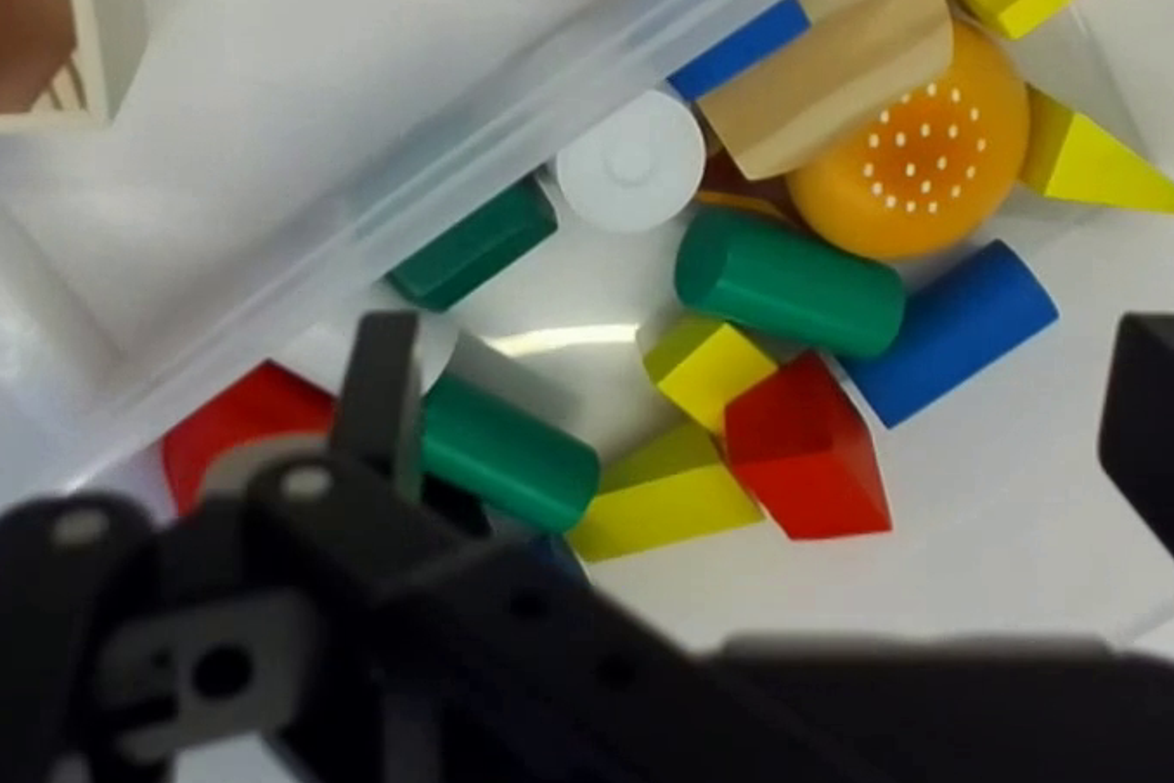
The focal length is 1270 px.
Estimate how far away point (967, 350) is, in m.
0.376
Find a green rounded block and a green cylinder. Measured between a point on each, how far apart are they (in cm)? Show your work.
Green rounded block: pixel (761, 278), depth ≈ 35.7 cm
Green cylinder: pixel (490, 447), depth ≈ 36.9 cm
Gap in the image plane ≈ 9.1 cm
Depth gap = 36.9 − 35.7 = 1.2 cm
Total distance = √(gap in the image plane² + depth gap²) = √(9.1² + 1.2²) = 9.2 cm
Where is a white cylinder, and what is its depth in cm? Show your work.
Location: (629, 170)
Edge pixels: (575, 213), (698, 125)
Size in the image = √((698 − 575)² + (213 − 125)²) = 151 px
True size ≈ 3.7 cm
Distance from the camera = focal length × true size / size in the image = 1270 × 3.7 / 151 = 31.1 cm
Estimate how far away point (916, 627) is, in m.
0.444
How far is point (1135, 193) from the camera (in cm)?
36.4
